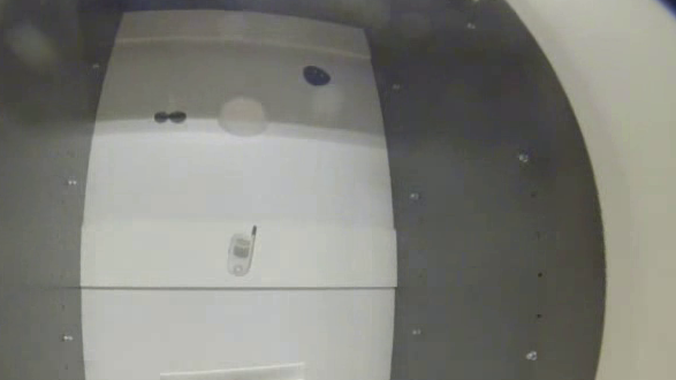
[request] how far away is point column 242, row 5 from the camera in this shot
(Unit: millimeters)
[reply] It's roughly 506 mm from the lens.
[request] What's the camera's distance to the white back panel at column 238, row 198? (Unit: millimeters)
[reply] The camera is 411 mm from the white back panel at column 238, row 198.
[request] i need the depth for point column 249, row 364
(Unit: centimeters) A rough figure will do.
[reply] The depth is 35 cm.
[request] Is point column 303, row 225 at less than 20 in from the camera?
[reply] Yep
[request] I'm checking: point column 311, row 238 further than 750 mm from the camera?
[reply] Nope
